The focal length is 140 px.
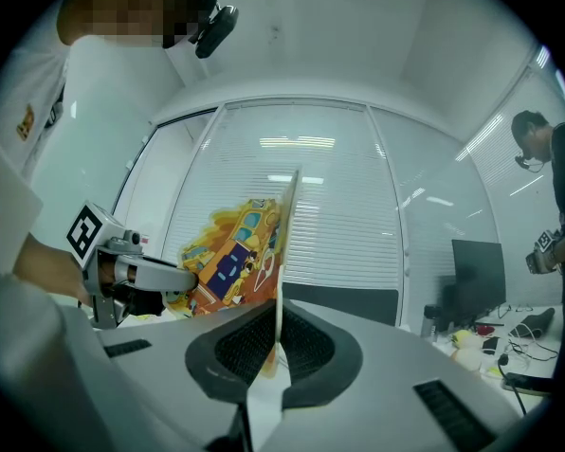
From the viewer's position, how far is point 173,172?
1152mm

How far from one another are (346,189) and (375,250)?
1.091 feet

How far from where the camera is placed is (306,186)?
2.362 feet

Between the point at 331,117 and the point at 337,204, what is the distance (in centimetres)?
76.0

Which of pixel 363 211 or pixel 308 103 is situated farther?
pixel 308 103

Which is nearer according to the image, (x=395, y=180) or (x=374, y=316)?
(x=374, y=316)

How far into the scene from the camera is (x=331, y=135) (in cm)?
84.0

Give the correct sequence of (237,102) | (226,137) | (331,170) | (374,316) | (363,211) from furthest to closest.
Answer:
(237,102)
(226,137)
(331,170)
(363,211)
(374,316)

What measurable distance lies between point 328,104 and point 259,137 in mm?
716

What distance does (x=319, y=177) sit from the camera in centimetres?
73.3

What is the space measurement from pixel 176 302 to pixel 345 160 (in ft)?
3.071

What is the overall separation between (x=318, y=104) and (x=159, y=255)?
62.66 inches

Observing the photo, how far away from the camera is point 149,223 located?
112.5 cm

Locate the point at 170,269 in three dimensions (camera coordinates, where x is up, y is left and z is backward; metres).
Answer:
(-0.053, 0.136, -0.141)

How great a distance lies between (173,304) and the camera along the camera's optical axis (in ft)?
0.503

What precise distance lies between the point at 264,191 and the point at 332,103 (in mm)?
1045

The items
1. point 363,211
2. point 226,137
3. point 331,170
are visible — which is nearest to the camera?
point 363,211

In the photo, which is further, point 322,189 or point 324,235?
point 322,189

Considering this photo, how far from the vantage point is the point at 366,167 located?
2.434ft

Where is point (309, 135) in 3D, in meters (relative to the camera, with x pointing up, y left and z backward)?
(0.592, -0.181, -0.847)

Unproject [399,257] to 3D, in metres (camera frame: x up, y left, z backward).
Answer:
(-0.147, -0.561, -0.572)

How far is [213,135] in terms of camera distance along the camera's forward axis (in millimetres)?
924

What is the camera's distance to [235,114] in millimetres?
1005
